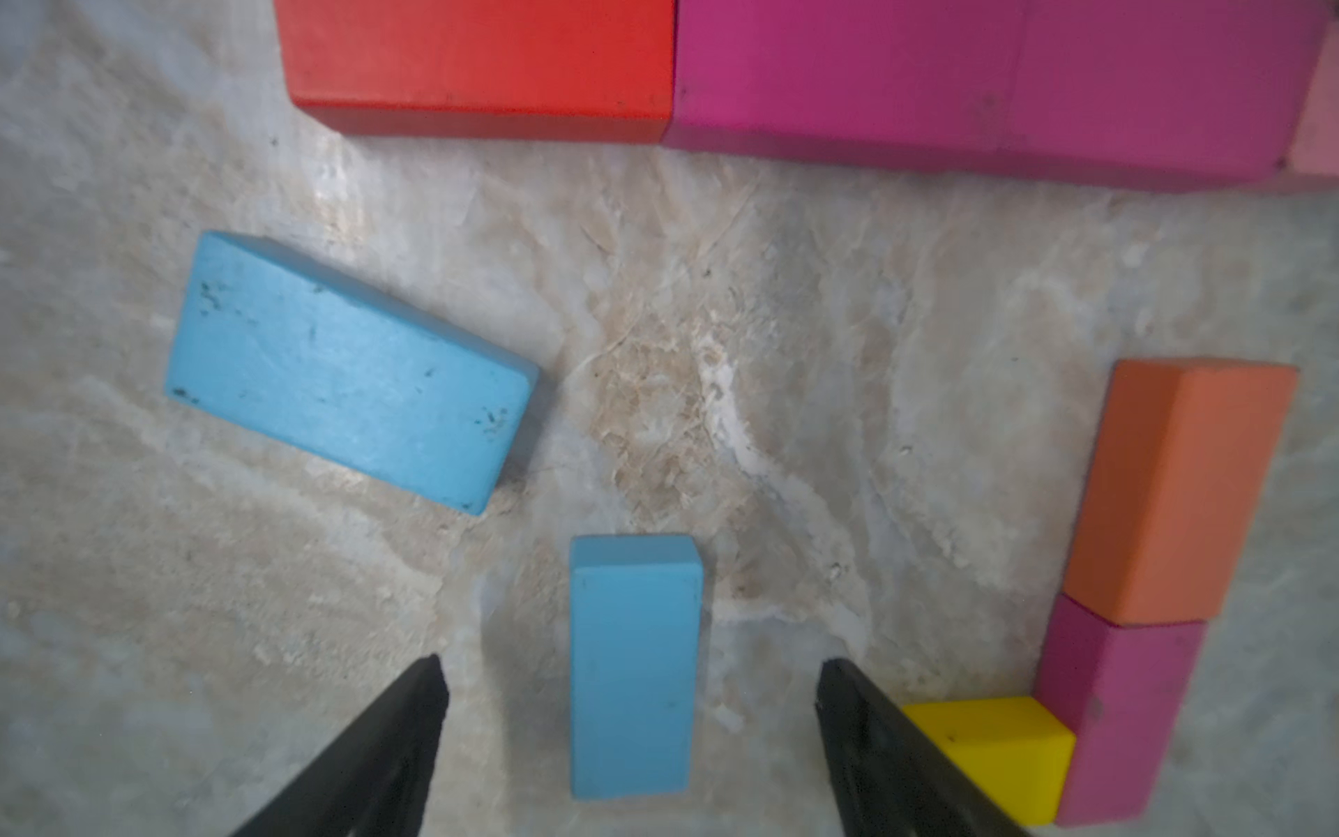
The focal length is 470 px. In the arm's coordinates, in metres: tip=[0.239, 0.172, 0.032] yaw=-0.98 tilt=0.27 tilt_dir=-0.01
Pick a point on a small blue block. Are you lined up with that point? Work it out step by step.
Small blue block: at (634, 667)
Spot straight below the gripper: (637, 650)
Gap right in the picture ≈ 0.000 m
Gap up in the picture ≈ -0.004 m
Picture right, in the arm's axes = (cos(yaw), sin(yaw)) = (cos(-0.98), sin(-0.98)) = (0.557, -0.830)
Picture up, in the arm's axes = (-sin(yaw), cos(yaw)) = (0.830, 0.557)
Move = gap right × picture right + gap up × picture up = 0.000 × (0.557, -0.830) + (-0.004) × (0.830, 0.557) = (-0.003, -0.002) m
Goal = tip + move = (0.239, 0.172) + (-0.003, -0.002) = (0.236, 0.170) m
Length of the move = √((-0.003)² + (-0.002)²) = 0.004 m
Lined up (within 0.02 m)? 0.004 < 0.02, so yes
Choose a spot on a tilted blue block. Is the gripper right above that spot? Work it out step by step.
Tilted blue block: at (347, 369)
Spot straight below the gripper: (637, 650)
Gap right in the picture ≈ -0.051 m
Gap up in the picture ≈ 0.060 m
Picture right, in the arm's axes = (cos(yaw), sin(yaw)) = (cos(-0.98), sin(-0.98)) = (0.557, -0.830)
Picture up, in the arm's axes = (-sin(yaw), cos(yaw)) = (0.830, 0.557)
Move = gap right × picture right + gap up × picture up = -0.051 × (0.557, -0.830) + 0.060 × (0.830, 0.557) = (0.021, 0.076) m
Goal = tip + move = (0.239, 0.172) + (0.021, 0.076) = (0.260, 0.248) m
Length of the move = √(0.021² + 0.076²) = 0.079 m
Lined up (within 0.02 m)? 0.079 ≥ 0.02, so no
